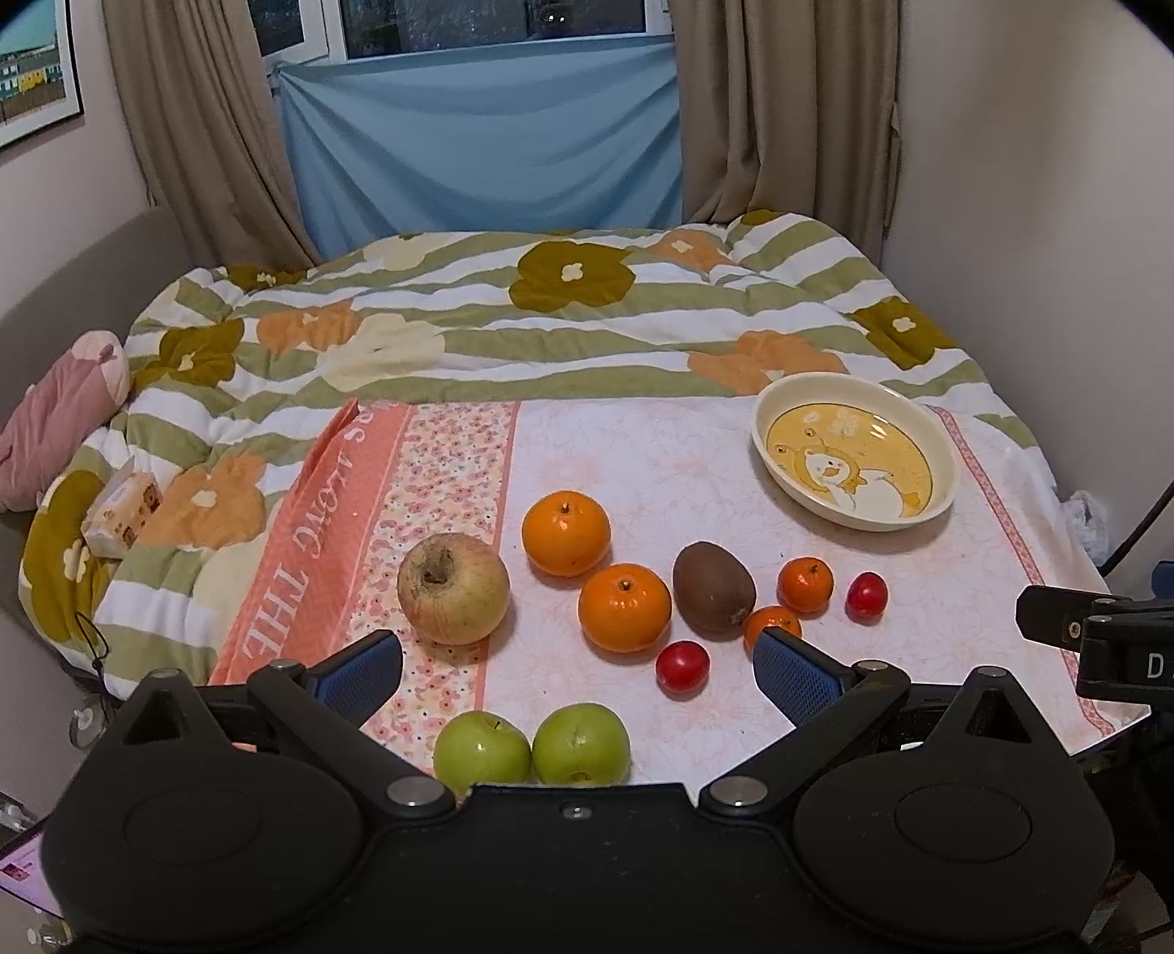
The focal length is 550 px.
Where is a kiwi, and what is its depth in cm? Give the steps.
Location: (714, 585)
Edges: (672, 571), (752, 611)
Apparent size = sqrt((752 - 672)**2 + (611 - 571)**2) = 89 px
Real size ~ 5.9 cm
Distance from the camera = focal length * real size / apparent size = 550 * 5.9 / 89 = 36.5 cm
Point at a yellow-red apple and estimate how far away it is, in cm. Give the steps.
Location: (453, 589)
Edges: (422, 540), (485, 638)
Apparent size = sqrt((485 - 422)**2 + (638 - 540)**2) = 117 px
Real size ~ 7.4 cm
Distance from the camera = focal length * real size / apparent size = 550 * 7.4 / 117 = 34.8 cm
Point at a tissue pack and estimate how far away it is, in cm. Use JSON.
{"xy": [122, 514], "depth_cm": 62.0}
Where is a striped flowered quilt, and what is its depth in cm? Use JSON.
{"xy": [514, 323], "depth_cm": 98.8}
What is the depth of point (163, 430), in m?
0.78
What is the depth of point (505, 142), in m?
1.31
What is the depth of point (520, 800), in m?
0.06
